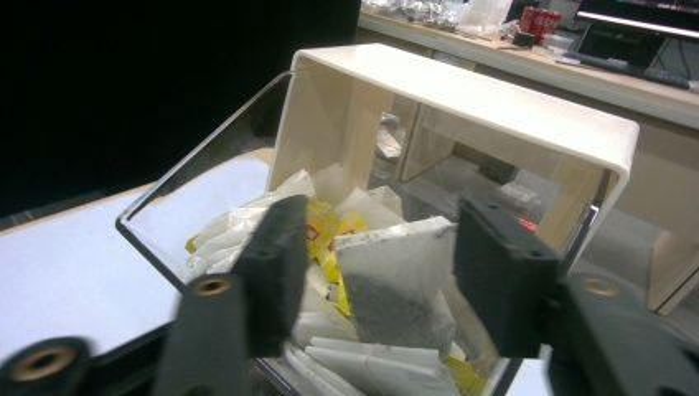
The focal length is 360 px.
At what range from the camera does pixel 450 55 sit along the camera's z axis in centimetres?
147.1

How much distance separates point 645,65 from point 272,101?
5.903ft

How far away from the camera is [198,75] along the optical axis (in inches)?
49.12

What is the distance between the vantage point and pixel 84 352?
0.053 meters

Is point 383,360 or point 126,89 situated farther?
point 126,89

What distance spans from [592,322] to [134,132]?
1386 millimetres

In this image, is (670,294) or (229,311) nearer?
(229,311)

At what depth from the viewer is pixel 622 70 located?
129.0cm

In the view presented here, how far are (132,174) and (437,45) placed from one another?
1283mm

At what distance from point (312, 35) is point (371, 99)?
1.328m

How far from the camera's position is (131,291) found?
33.9 centimetres

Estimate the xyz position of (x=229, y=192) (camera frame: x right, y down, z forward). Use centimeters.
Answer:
(-5.6, -0.3, 16.7)

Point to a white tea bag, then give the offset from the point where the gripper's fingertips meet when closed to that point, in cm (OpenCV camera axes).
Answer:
(394,311), offset (0.3, 2.3, -1.8)

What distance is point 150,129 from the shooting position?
122.8cm

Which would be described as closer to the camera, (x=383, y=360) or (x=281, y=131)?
(x=383, y=360)

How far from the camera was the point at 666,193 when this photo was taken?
116.8cm

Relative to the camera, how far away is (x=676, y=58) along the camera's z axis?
1363 millimetres

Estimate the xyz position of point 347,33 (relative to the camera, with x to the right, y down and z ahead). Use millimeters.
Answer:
(-7, -625, 1364)
